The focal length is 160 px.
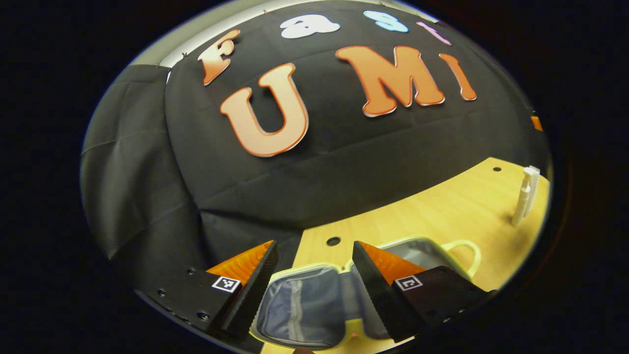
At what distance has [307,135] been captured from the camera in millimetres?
496

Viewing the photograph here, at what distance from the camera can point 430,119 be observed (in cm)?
44.8

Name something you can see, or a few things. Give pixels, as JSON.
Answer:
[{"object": "suitcase handle", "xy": [476, 256]}, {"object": "small suitcase", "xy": [300, 309]}]

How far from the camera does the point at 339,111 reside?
461 mm

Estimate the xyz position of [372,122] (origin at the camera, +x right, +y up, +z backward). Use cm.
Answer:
(19.7, 21.6, -47.4)

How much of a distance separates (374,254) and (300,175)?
0.455 metres

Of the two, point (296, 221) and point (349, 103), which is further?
point (296, 221)

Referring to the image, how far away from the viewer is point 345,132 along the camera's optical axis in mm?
489

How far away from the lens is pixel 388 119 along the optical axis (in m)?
0.465

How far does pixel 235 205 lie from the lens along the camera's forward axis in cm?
58.5

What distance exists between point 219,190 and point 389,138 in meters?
0.701

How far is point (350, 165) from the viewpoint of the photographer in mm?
534

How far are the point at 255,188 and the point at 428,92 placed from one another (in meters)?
0.812

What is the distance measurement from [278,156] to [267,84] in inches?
11.66

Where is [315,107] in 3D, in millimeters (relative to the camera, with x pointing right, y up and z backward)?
(3, 261, -458)

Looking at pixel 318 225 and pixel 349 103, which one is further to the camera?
pixel 318 225

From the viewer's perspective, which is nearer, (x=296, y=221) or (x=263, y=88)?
(x=263, y=88)

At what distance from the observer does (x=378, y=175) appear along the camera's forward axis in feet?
1.799
